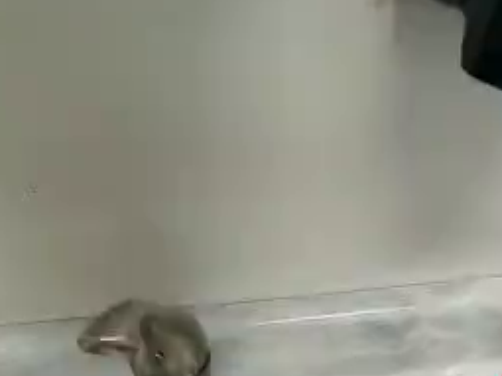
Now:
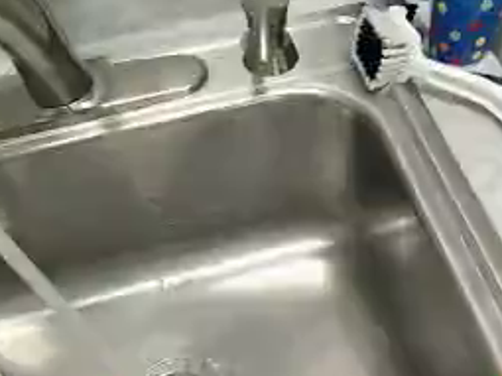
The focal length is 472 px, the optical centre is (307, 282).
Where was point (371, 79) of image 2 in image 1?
out of view
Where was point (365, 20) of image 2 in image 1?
out of view
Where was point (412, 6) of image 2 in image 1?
out of view
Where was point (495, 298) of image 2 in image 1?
out of view
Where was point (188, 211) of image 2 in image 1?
out of view
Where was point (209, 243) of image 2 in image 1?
out of view
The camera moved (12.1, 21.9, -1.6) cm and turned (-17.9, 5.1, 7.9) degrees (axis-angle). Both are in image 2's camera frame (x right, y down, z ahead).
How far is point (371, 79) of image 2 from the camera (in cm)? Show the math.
In image 1: out of view, so can't triangulate
Depth: about 42.8 cm
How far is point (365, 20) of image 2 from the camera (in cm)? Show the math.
In image 1: out of view, so can't triangulate
Depth: about 41.5 cm
